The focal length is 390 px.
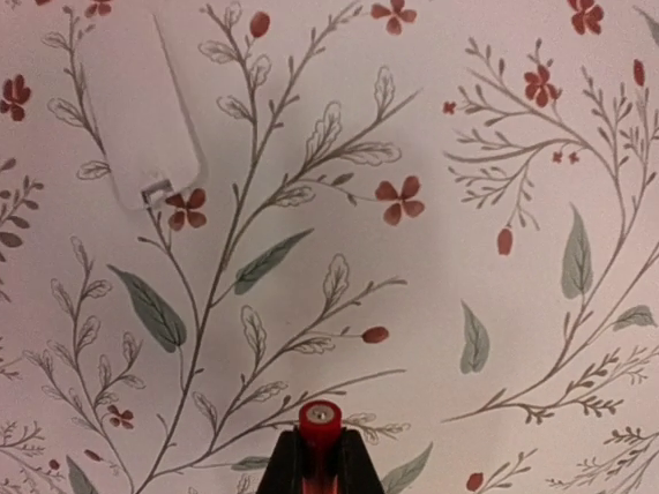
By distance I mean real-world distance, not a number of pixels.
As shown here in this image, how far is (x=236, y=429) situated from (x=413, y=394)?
6.4 centimetres

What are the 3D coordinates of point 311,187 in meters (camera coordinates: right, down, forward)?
(-0.005, -0.017, 0.109)

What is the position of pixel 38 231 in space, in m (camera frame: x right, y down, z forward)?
(-0.101, -0.005, 0.111)

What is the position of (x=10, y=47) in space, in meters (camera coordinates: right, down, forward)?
(-0.114, -0.072, 0.096)

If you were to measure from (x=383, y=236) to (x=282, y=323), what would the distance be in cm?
4.1

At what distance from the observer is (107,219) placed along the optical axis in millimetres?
111

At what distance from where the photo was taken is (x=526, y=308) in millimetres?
118

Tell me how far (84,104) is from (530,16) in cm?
14.3

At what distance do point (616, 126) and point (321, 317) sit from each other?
0.12 metres

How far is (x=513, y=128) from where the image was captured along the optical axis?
10.6cm

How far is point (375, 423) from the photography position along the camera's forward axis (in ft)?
0.42

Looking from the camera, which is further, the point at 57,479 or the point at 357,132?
the point at 57,479

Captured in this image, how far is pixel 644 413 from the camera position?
0.433ft

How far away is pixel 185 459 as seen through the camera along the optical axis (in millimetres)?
131

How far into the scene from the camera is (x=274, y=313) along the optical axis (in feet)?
0.39

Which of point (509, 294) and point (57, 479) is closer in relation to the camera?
point (509, 294)

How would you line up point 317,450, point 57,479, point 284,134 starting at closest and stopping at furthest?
point 317,450 < point 284,134 < point 57,479

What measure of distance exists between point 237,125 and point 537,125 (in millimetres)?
90

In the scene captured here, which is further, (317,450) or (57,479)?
(57,479)

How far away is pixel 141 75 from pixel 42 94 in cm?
4.0

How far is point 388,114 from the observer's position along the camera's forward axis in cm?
10.5

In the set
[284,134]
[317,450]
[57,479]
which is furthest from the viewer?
[57,479]

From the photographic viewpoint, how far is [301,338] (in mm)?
120
